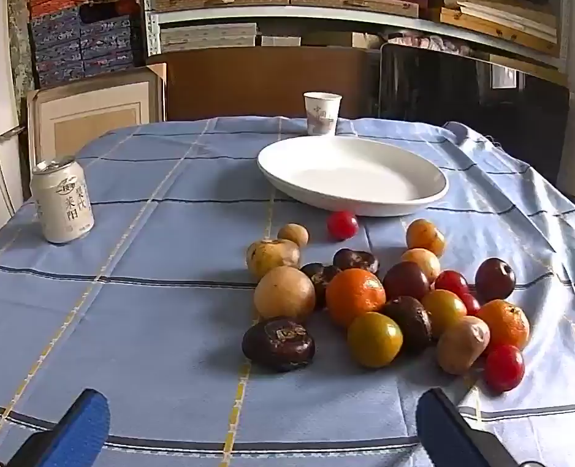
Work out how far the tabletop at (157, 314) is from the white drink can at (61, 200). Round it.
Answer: 19 centimeters
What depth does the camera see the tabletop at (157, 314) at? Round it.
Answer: 29 centimeters
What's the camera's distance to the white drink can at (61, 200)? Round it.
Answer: 36 centimeters
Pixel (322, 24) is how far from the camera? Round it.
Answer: 148 centimeters
